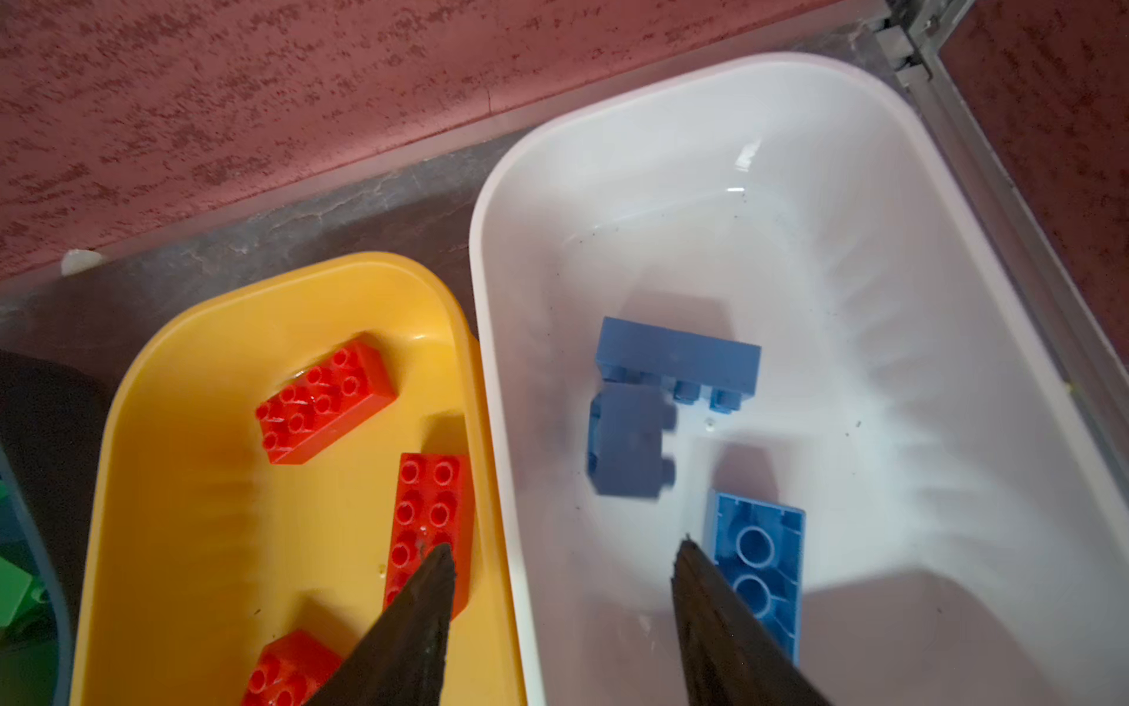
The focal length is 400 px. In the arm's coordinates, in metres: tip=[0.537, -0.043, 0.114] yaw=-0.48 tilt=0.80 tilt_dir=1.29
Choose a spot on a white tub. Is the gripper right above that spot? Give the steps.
White tub: at (855, 245)
Spot straight below the gripper: (592, 526)
Offset right in the image ≈ 0.118 m
Offset up in the image ≈ 0.107 m
Image right, in the arm's axes = (cos(yaw), sin(yaw)) = (cos(-0.48), sin(-0.48)) = (0.887, -0.462)
Image up, in the arm's axes = (-sin(yaw), cos(yaw)) = (0.462, 0.887)
Move = offset right × image right + offset up × image up = 0.118 × (0.887, -0.462) + 0.107 × (0.462, 0.887) = (0.154, 0.040) m
New position = tip + move = (0.537, -0.043) + (0.154, 0.040) = (0.691, -0.003) m
Distance to move = √(0.154² + 0.040²) = 0.159 m
Lined up (within 0.02 m)? 0.159 ≥ 0.02, so no
